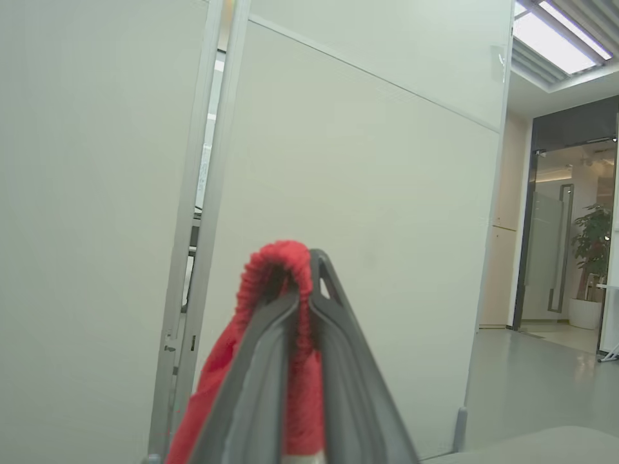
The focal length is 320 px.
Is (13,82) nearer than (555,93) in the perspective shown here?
Yes

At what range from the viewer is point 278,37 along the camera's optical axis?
757mm

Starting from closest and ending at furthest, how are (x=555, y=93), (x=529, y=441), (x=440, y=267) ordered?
(x=529, y=441)
(x=440, y=267)
(x=555, y=93)

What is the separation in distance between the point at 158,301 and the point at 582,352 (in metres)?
3.74

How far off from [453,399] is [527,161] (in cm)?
323.4

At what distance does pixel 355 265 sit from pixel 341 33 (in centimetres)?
62.5

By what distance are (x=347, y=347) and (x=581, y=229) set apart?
14.305 ft

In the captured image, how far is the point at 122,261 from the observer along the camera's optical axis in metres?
0.63

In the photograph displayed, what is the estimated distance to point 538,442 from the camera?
0.67m

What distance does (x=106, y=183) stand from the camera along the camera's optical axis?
0.61 m

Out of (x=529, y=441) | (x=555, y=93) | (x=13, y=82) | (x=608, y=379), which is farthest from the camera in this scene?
(x=555, y=93)

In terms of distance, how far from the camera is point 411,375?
99.4 centimetres

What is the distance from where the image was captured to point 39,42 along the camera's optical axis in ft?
1.76

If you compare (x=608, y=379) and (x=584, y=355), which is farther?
(x=584, y=355)

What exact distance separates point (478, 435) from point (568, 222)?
3.04 meters

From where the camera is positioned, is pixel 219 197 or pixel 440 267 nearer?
pixel 219 197

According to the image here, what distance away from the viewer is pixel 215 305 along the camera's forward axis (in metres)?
0.72

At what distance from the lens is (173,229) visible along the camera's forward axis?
672mm

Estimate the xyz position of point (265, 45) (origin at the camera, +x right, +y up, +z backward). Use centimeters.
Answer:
(-10.4, 44.5, -74.3)

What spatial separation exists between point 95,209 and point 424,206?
870 mm

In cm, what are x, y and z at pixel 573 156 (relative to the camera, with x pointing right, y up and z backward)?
(274.2, 78.2, -335.5)

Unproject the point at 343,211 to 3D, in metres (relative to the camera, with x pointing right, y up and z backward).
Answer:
(0.092, 0.056, -0.861)

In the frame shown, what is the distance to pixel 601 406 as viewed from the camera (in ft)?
6.03
